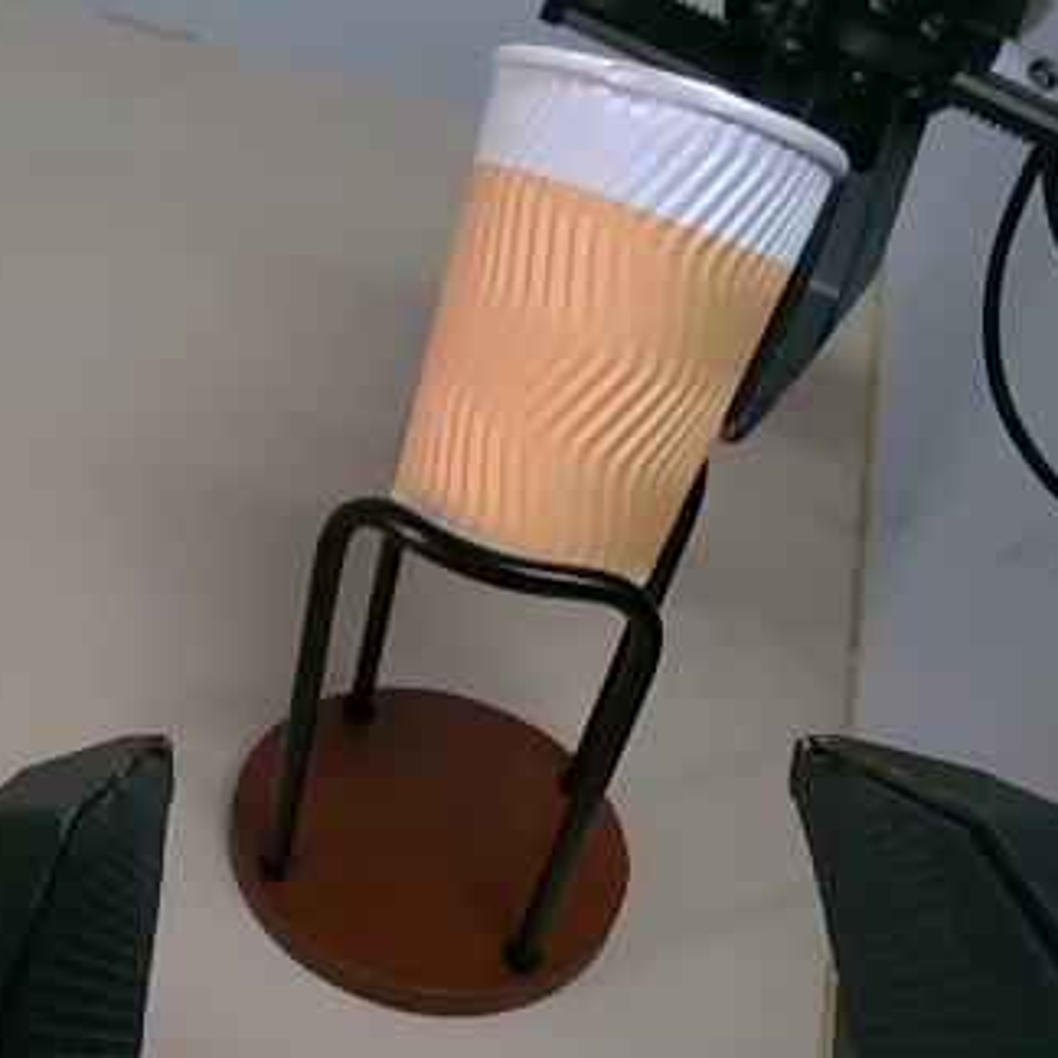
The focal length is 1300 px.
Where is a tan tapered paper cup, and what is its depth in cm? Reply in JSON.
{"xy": [644, 200], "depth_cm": 22.5}
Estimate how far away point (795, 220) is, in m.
0.231
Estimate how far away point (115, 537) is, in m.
0.404
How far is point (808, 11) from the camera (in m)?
0.254
